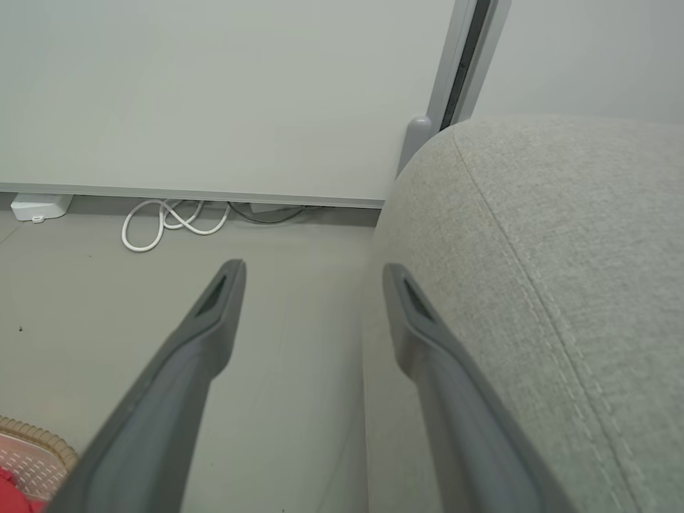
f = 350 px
Measure the straight-line distance from the seat at (576, 249) to the white box at (38, 206). Give it in inches.

33.1 inches

Depth reading at the seat at (576, 249)? Give it in inches.

6.5 inches

Who's closer to the camera, the point at (410, 21) or the white box at (38, 206)?

The point at (410, 21)

Estimate, in the real 3D scene, the distance from the point at (50, 58) to the point at (308, 191). Give it in inches.

17.3 inches

depth from camera for the point at (240, 63)
Give it in inches.

19.3 inches

How much distance separates the camera from the point at (50, 58)? Give it in inches.

18.2 inches

How much distance separates the camera from the point at (113, 163)? Give it in inches.

22.9 inches

Say how much deeper the point at (308, 191) sits than the point at (536, 278). Give it in inches.

19.1 inches

